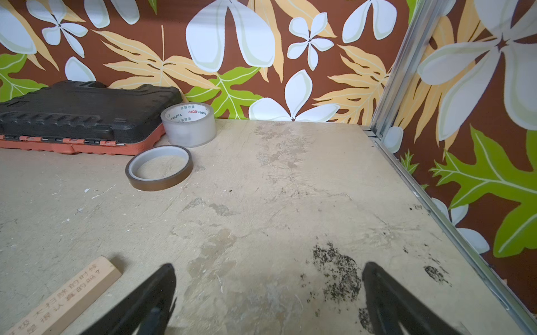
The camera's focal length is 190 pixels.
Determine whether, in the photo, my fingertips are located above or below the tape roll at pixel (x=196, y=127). below
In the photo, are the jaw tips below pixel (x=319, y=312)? no
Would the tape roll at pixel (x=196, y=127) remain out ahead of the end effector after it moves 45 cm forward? no
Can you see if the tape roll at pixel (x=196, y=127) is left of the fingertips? yes
